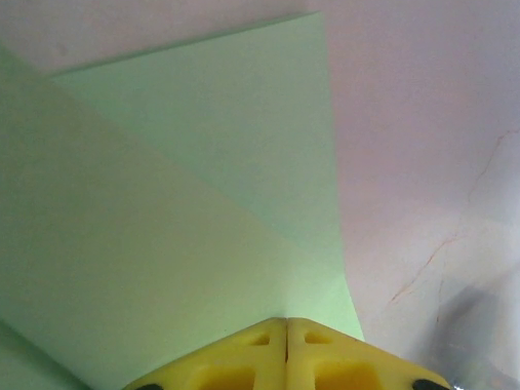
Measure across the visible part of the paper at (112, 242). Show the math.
Real size ~ 3.4 cm
Edge pixels: (43, 349), (167, 157)
Size in the image = sqrt((167 - 43)**2 + (349 - 157)**2) = 229 px
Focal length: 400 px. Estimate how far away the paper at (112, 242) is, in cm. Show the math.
Depth = focal length * real size / size in the image = 400 * 3.4 / 229 = 5.9 cm
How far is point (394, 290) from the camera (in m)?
0.131
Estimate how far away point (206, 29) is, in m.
0.065
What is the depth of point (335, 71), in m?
0.088
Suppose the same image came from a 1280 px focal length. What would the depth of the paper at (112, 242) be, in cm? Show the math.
Depth = focal length * real size / size in the image = 1280 * 3.4 / 229 = 19.0 cm
